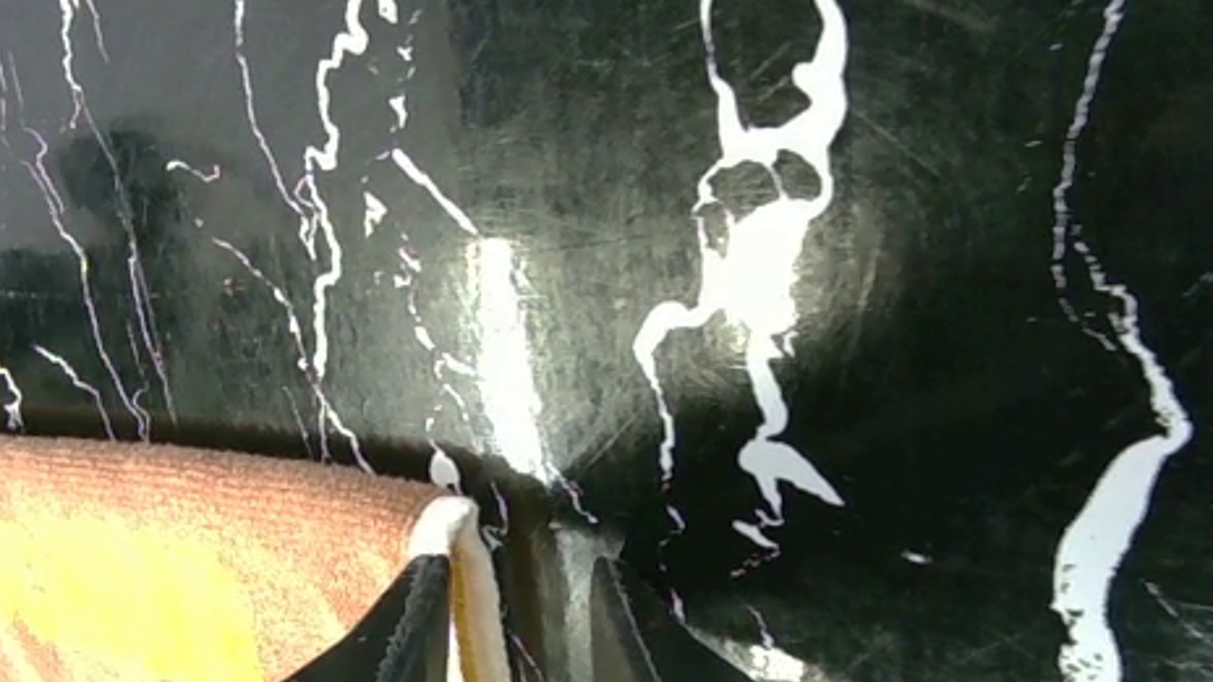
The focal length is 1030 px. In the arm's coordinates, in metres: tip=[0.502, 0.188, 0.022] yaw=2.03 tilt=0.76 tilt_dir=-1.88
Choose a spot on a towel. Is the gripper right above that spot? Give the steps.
Towel: at (64, 594)
Going straight down, the gripper lands at: (556, 554)
Offset right in the image: about -0.128 m
Offset up in the image: about -0.042 m
Image right, in the arm's axes = (cos(yaw), sin(yaw)) = (cos(2.03), sin(2.03)) = (-0.443, 0.896)
Image up, in the arm's axes = (-sin(yaw), cos(yaw)) = (-0.896, -0.443)
Move = offset right * image right + offset up * image up = -0.128 * (-0.443, 0.896) + (-0.042) * (-0.896, -0.443) = (0.094, -0.096) m
New position = tip + move = (0.502, 0.188) + (0.094, -0.096) = (0.596, 0.092) m
Length of the move = sqrt(0.094^2 + (-0.096)^2) = 0.134 m
Lined up (within 0.02 m)? 0.134 >= 0.02, so no
